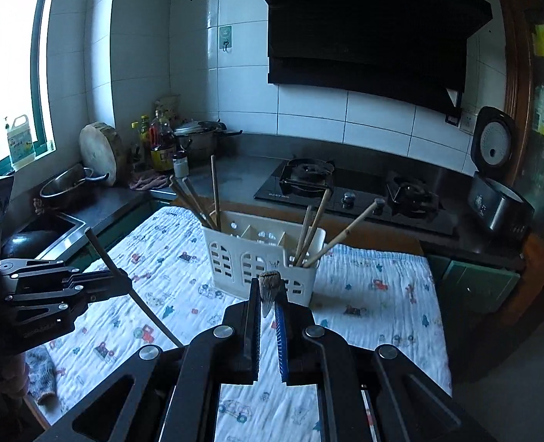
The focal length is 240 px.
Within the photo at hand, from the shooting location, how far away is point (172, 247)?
1.785 ft

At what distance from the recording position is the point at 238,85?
3.471 ft

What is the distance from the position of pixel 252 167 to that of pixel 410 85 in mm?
818

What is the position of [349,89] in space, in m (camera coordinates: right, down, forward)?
(0.338, -0.567, 0.875)

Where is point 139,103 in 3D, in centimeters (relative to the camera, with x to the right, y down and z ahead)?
(-66.8, -60.6, 97.2)

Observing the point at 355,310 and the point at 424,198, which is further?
the point at 424,198

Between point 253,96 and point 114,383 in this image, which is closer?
point 114,383

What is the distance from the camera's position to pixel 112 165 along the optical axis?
0.786m

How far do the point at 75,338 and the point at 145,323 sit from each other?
0.520 feet

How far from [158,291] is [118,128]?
35.32 inches

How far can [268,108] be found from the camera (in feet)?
3.563

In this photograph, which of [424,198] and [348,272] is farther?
[424,198]

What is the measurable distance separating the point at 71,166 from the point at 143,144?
37.1cm

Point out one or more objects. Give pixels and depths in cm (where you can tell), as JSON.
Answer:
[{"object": "gas hob", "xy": [354, 192]}, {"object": "rice cooker", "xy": [497, 196]}, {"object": "sink", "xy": [45, 230]}, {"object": "white slotted utensil holder", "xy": [261, 261], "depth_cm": 35.8}, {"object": "grey sock", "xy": [43, 373]}]

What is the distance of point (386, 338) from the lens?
344 millimetres

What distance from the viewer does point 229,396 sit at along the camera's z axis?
26.2 centimetres

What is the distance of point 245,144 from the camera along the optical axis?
119.0cm

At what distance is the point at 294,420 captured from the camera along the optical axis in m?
0.233
